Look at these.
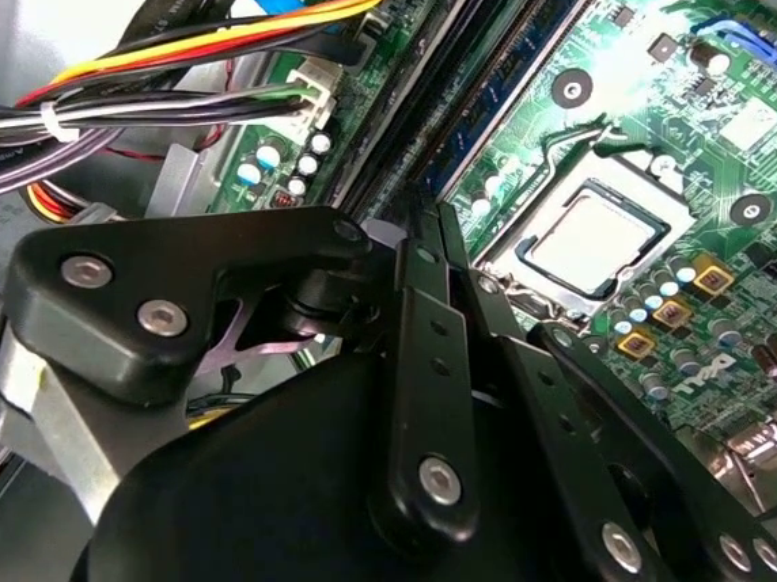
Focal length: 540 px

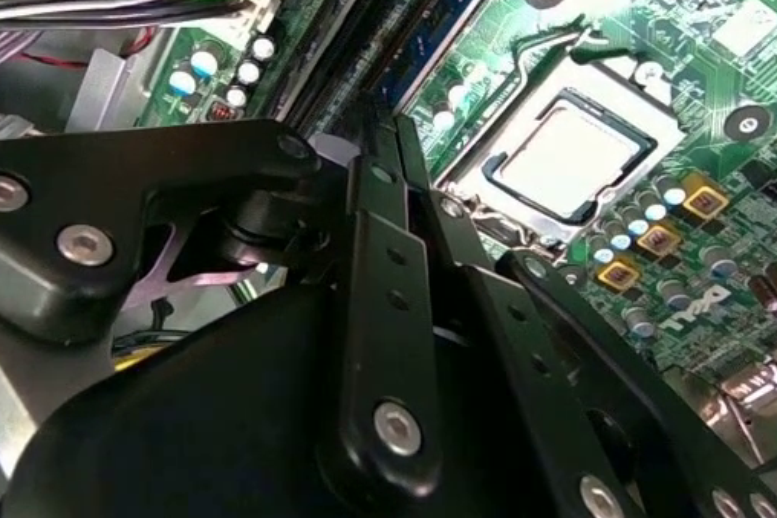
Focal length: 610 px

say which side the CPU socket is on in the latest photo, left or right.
Right

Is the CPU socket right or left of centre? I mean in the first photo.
Right

